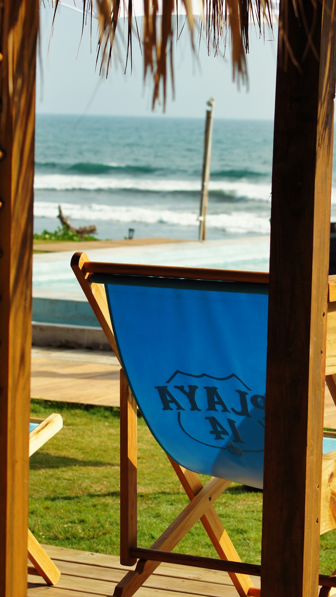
what depth is the light blue fabric at pixel (197, 368) at
Answer in a sentence.
Answer:
I'd estimate 3.66 meters.
Of the two, point (236, 462) and point (9, 334), which one is farther back? Answer in a sentence.
Answer:
It's point (236, 462).
Camera-to-point (284, 386) range? Tell me briefly.
Answer:
Roughly 3.01 meters from the viewpoint.
